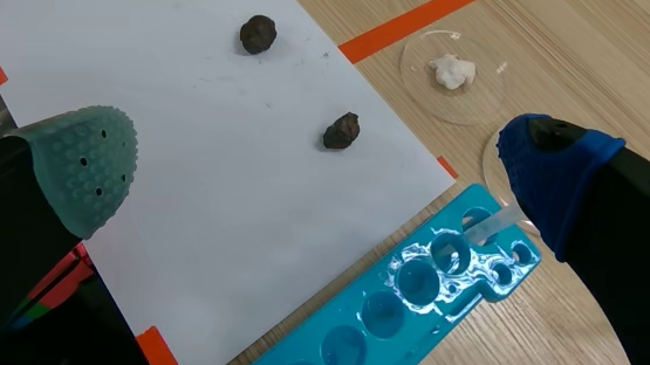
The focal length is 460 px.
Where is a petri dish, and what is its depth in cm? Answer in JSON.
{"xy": [470, 103], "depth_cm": 36.0}
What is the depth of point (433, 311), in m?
0.207
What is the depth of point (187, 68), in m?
0.321
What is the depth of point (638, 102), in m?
0.402
